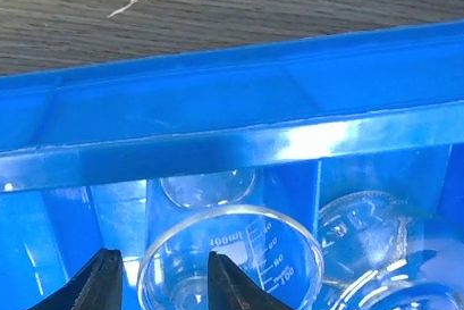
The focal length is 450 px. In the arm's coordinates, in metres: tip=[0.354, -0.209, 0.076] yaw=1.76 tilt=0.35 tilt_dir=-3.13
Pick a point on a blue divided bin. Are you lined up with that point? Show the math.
Blue divided bin: pixel (2, 192)
Spot straight below the gripper: (157, 196)
Offset right in the picture ≈ -0.039 m
Offset up in the picture ≈ 0.041 m
Picture right, in the arm's axes = (cos(yaw), sin(yaw)) = (cos(1.76), sin(1.76)) = (-0.188, 0.982)
Picture up, in the arm's axes = (-sin(yaw), cos(yaw)) = (-0.982, -0.188)
Move = offset right · picture right + offset up · picture up = -0.039 · (-0.188, 0.982) + 0.041 · (-0.982, -0.188) = (-0.033, -0.046) m
Target = tip + move = (0.354, -0.209) + (-0.033, -0.046) = (0.321, -0.255) m
Distance to move = √((-0.033)² + (-0.046)²) = 0.057 m
Lined up (within 0.02 m)? 0.057 ≥ 0.02, so no
